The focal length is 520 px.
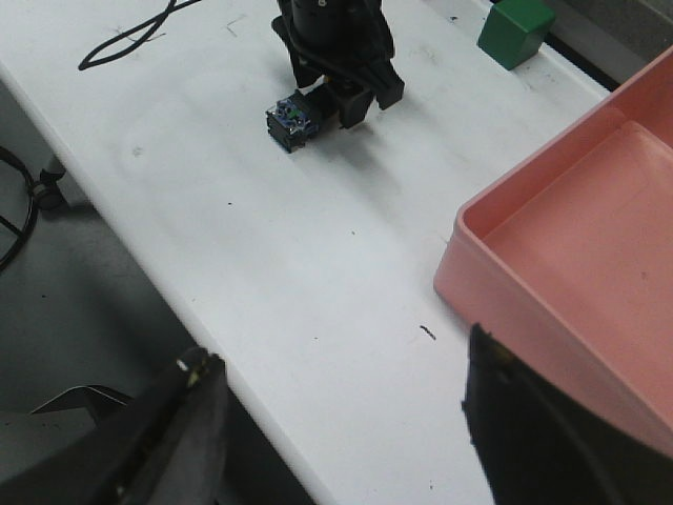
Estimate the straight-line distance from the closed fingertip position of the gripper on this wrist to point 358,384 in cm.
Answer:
26.9

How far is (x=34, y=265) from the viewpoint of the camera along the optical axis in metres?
1.210

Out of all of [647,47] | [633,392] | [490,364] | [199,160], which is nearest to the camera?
[490,364]

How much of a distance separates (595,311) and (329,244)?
0.219m

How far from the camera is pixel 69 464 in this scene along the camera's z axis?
0.231 ft

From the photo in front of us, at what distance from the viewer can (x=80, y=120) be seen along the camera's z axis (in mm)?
458

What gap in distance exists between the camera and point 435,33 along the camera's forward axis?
565 mm

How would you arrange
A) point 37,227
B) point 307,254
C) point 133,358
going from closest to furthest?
point 307,254 → point 133,358 → point 37,227

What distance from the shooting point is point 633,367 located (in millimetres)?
399

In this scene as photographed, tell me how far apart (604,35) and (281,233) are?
381 mm

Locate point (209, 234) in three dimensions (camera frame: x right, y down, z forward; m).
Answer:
(-0.100, -0.005, 0.420)

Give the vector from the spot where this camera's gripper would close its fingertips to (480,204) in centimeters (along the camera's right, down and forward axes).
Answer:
(9.6, -5.6, 23.3)

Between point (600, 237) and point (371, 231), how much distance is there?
0.652 feet

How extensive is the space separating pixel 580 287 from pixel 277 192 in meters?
0.264

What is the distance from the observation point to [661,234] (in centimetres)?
45.9

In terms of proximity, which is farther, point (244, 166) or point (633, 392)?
point (244, 166)

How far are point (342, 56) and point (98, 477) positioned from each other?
1.181ft

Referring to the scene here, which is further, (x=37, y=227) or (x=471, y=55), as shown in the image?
(x=37, y=227)

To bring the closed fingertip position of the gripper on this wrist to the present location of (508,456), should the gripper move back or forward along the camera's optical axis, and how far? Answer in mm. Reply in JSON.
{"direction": "back", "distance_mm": 25}

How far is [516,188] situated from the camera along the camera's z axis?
15.48 inches

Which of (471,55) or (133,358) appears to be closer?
(471,55)

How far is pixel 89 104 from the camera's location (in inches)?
18.41

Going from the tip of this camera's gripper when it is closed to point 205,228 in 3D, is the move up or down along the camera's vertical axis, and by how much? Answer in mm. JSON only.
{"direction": "up", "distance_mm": 41}

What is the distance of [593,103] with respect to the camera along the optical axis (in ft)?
1.750

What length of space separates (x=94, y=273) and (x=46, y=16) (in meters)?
0.807

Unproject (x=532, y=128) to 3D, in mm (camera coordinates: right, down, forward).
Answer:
(196, -109, 511)

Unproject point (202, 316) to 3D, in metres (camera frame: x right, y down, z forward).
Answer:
(-0.098, 0.056, 0.386)
